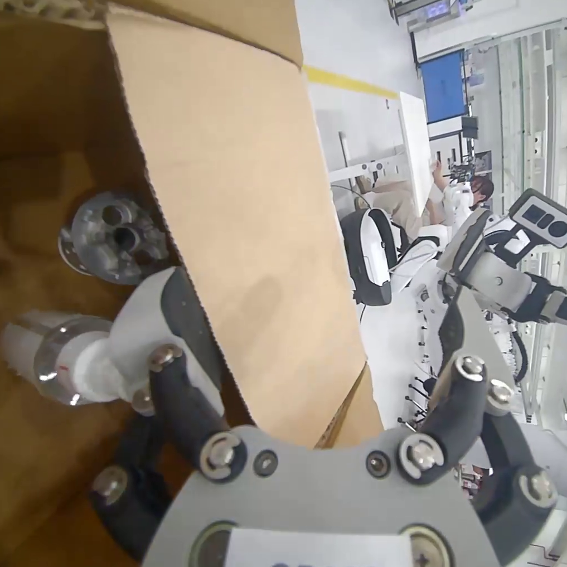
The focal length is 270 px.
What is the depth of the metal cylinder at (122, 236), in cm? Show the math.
Physical size ≈ 5.6 cm
Opposite edges: (91, 275), (145, 210)
Size in pixels = √((145 − 91)² + (275 − 210)²) = 85 px
Distance from the camera = focal length × physical size / size in pixels = 270 × 5.6 / 85 = 17.8 cm
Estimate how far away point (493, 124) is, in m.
6.342
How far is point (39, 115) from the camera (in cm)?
11.9
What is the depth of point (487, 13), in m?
4.701
